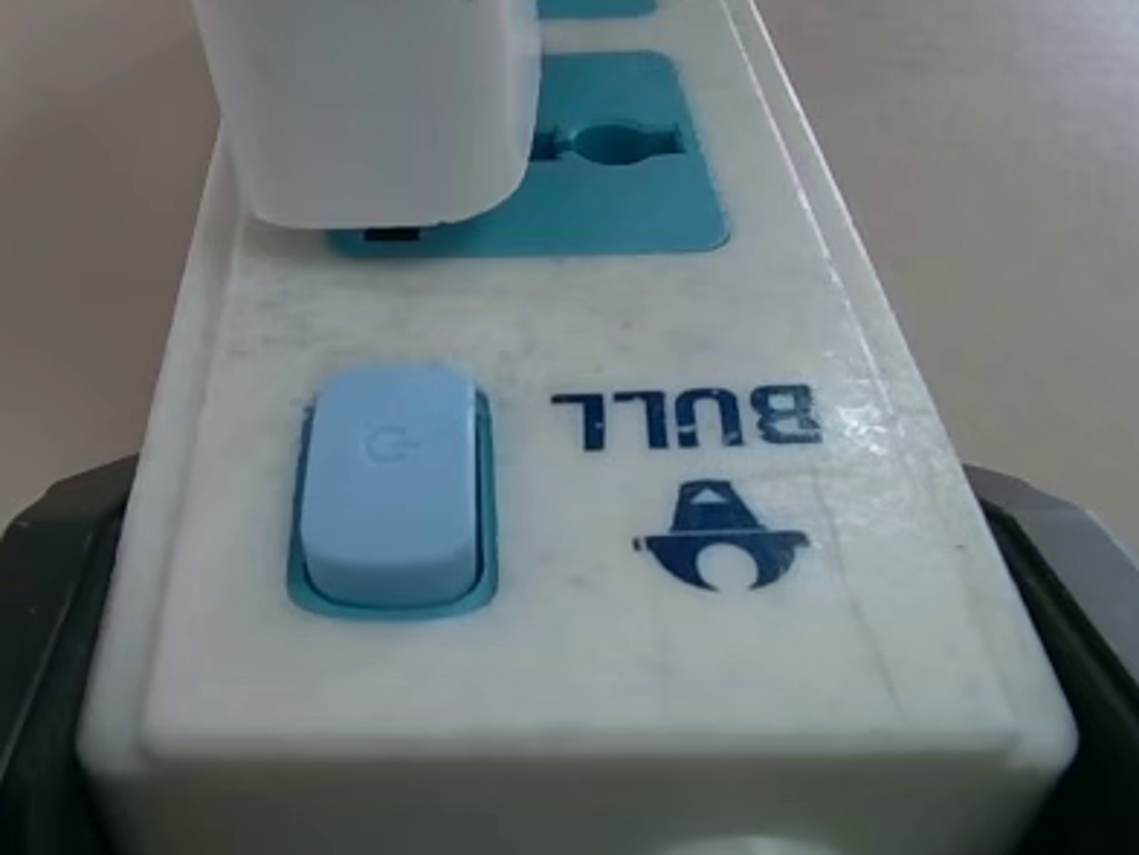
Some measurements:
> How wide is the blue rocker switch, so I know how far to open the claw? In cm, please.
approx. 1.1 centimeters
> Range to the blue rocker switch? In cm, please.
approx. 7.3 centimeters
